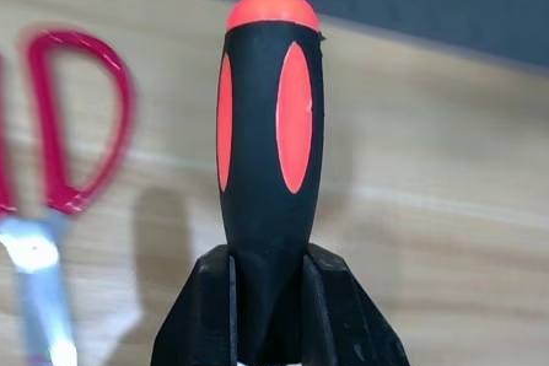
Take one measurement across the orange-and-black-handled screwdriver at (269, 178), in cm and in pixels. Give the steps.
Real size ≈ 2.4 cm
Opposite edges: (219, 178), (318, 178)
Apparent size = 318 - 219 = 99 px
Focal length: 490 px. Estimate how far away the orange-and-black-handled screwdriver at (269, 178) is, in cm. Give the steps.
Distance from the camera = focal length · real size / apparent size = 490 · 2.4 / 99 = 11.9 cm
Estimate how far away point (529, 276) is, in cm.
23.7
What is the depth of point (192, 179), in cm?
21.6
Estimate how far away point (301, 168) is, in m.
0.115
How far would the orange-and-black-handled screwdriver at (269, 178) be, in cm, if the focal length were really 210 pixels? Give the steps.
Distance from the camera = focal length · real size / apparent size = 210 · 2.4 / 99 = 5.1 cm
